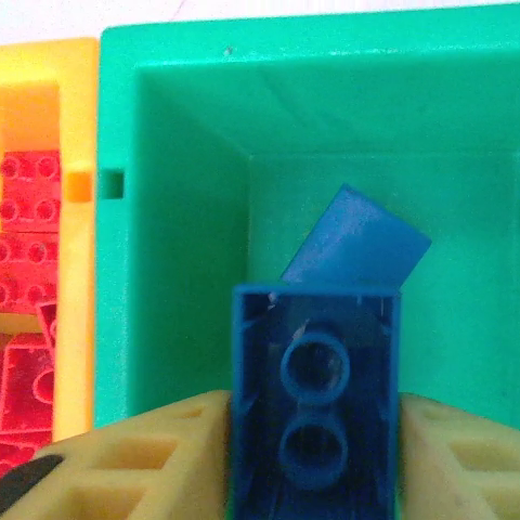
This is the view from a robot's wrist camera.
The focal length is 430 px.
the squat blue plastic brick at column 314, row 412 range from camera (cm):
8.9
